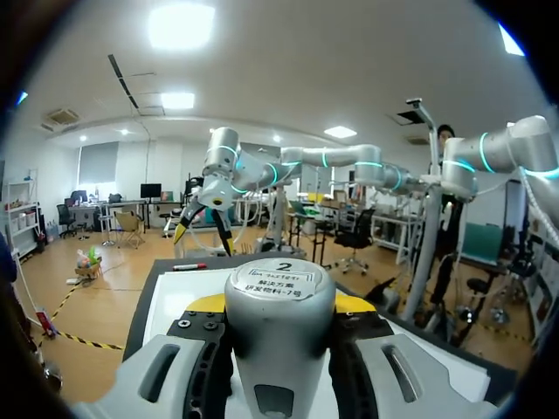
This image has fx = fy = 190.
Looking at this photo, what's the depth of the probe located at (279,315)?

2.4 in

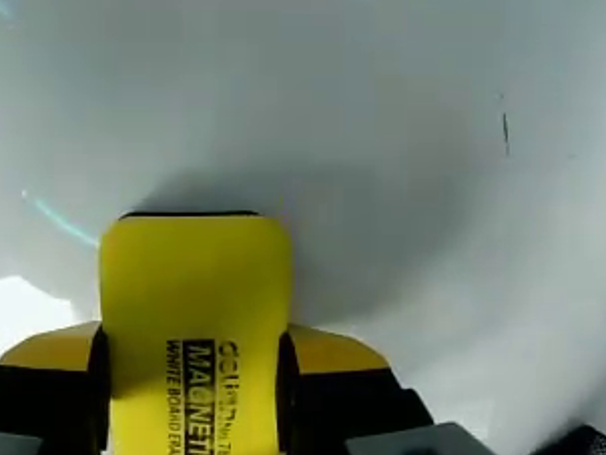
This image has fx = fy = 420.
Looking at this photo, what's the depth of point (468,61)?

5.8 in

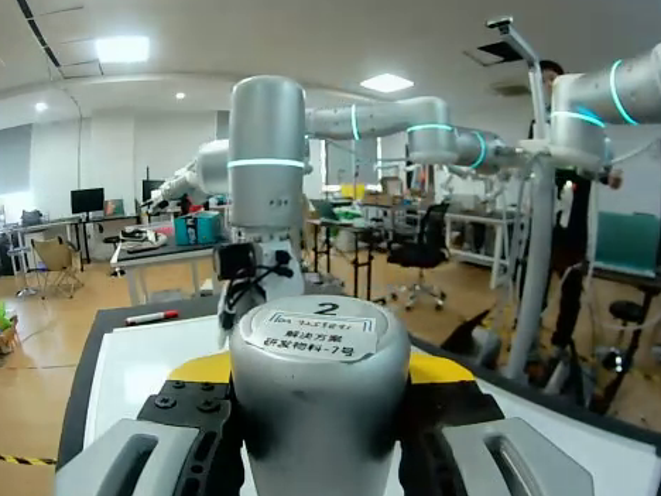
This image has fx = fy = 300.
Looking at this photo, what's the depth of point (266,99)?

12.3 in

